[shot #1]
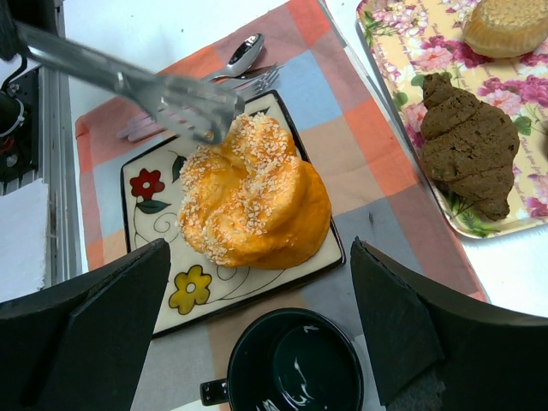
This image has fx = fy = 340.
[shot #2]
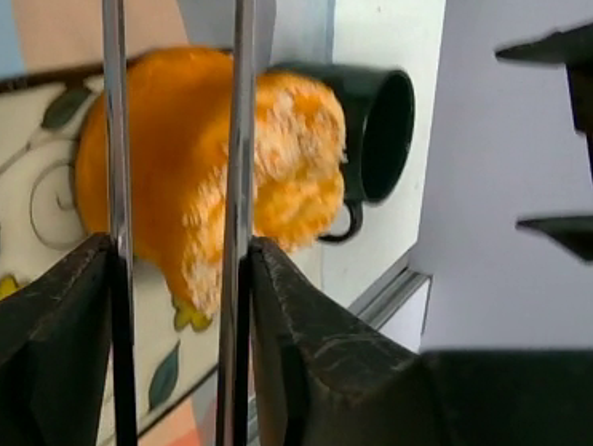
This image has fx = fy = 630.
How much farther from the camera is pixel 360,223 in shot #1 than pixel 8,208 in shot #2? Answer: 0.057 meters
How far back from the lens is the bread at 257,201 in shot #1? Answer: 0.235 meters
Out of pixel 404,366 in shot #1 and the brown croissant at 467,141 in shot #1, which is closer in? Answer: pixel 404,366 in shot #1
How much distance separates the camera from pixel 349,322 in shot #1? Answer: 0.281 meters
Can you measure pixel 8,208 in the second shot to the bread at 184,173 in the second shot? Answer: 0.078 meters
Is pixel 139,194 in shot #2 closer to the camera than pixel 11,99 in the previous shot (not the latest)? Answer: yes
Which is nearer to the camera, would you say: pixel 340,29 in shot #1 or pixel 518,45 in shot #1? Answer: pixel 518,45 in shot #1
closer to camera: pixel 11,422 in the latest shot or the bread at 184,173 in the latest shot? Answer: pixel 11,422 in the latest shot
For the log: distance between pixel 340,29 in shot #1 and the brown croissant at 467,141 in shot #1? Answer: 0.224 meters
